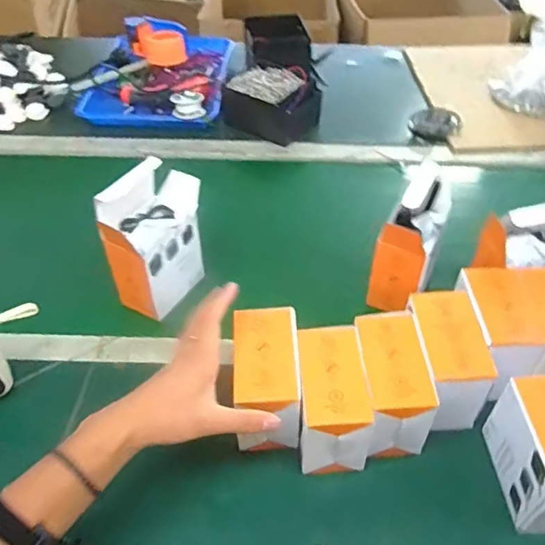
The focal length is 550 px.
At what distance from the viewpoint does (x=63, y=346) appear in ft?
2.218

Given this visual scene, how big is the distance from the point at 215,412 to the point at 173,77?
86.6 centimetres

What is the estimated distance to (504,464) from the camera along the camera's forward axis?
52.1 cm

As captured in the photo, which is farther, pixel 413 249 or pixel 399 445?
pixel 413 249

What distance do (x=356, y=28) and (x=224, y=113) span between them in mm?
696

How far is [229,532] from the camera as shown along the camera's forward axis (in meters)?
0.500

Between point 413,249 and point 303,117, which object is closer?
point 413,249

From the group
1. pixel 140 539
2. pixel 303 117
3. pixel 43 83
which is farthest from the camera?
pixel 43 83

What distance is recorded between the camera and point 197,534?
1.636 feet

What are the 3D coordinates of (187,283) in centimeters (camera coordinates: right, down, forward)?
(-11.2, 1.8, 73.6)

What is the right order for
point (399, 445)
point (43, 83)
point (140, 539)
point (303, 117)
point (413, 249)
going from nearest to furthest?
point (140, 539)
point (399, 445)
point (413, 249)
point (303, 117)
point (43, 83)

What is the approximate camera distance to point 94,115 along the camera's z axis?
1.054 metres

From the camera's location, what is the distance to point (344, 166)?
3.263ft

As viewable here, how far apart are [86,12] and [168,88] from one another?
5.047 ft

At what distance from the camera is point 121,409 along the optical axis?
18.35 inches

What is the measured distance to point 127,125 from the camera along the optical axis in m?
1.060

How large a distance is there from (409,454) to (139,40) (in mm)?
1005

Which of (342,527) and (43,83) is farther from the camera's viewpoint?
(43,83)

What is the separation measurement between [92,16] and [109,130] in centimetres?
157.8

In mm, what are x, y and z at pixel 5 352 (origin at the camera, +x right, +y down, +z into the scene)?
(-311, 97, 647)

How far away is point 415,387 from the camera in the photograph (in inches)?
19.71

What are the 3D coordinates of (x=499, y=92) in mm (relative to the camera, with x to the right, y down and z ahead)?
(449, -349, 1104)

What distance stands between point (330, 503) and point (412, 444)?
4.04 inches
